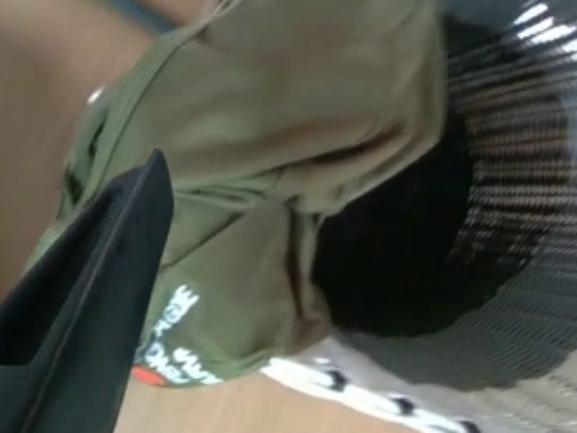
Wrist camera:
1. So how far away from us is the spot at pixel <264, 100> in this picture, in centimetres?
approx. 22.6 centimetres
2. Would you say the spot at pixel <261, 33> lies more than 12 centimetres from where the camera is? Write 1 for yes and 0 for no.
1
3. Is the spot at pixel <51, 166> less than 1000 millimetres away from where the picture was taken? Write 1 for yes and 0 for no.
1
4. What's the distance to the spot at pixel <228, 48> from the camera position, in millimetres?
approx. 235 millimetres
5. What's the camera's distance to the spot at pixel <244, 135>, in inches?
approx. 8.7 inches
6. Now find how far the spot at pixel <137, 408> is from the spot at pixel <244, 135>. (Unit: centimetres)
approx. 52.7 centimetres
